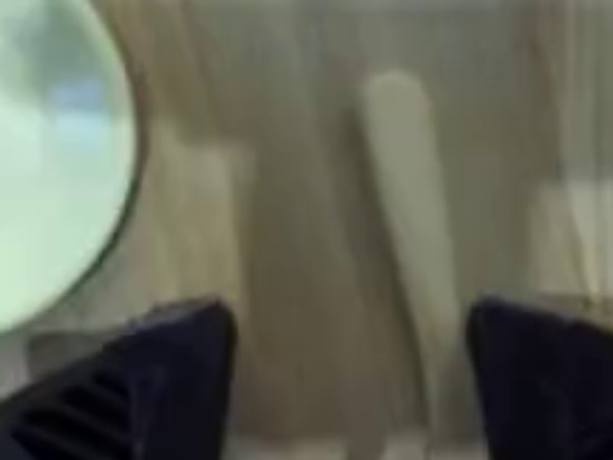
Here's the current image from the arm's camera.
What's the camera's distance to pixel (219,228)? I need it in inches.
It's about 8.0 inches away.
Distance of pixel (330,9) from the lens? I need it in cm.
Estimated at 19.8 centimeters.
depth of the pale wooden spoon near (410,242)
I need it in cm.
The camera is 20.7 centimeters from the pale wooden spoon near (410,242).
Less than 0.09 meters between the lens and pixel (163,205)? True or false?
False.
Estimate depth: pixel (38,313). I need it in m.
The depth is 0.194 meters.
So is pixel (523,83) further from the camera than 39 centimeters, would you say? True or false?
False.
